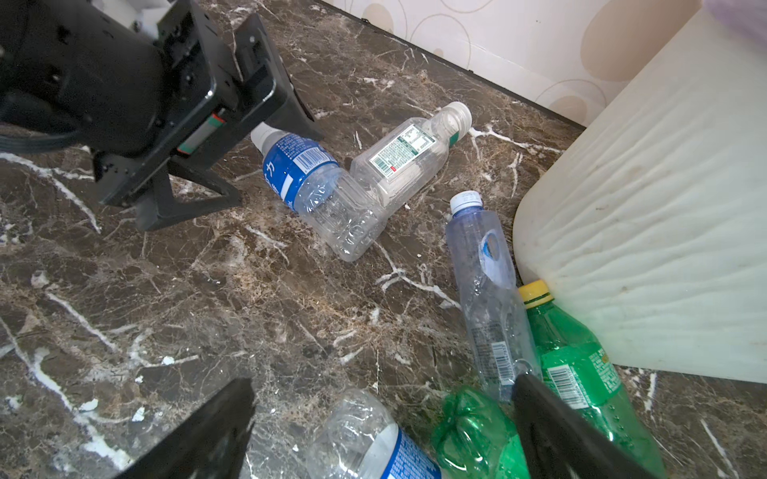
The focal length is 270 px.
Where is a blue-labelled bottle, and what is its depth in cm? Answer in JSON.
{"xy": [315, 187], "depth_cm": 24.0}
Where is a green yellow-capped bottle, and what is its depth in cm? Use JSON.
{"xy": [579, 371], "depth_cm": 21.6}
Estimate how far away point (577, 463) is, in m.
0.062
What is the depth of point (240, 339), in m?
0.244
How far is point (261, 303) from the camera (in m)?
0.257
